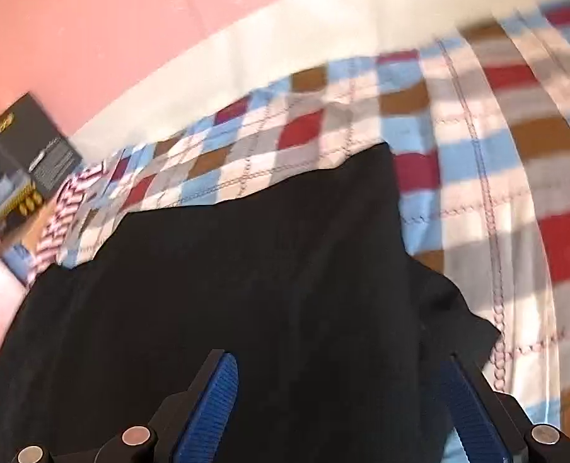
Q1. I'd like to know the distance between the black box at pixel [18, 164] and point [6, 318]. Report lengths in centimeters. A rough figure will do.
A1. approx. 35 cm

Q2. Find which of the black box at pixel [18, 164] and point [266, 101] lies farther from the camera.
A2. the black box at pixel [18, 164]

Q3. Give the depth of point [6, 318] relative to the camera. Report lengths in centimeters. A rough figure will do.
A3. approx. 72 cm

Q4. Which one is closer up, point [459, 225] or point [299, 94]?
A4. point [459, 225]

